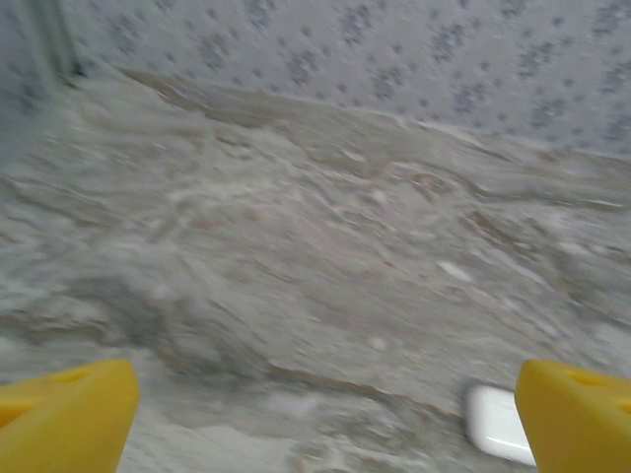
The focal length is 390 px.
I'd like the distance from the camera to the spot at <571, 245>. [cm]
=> About 41.7 centimeters from the camera.
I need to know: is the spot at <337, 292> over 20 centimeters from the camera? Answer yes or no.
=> yes
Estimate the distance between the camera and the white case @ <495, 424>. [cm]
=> Depth: 25.9 centimeters.
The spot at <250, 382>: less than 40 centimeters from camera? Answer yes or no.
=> yes
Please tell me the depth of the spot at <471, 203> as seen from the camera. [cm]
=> Close to 43.7 centimeters.
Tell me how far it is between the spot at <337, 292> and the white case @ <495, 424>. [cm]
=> Roughly 14.9 centimeters in a straight line.
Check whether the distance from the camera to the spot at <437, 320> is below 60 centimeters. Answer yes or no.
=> yes
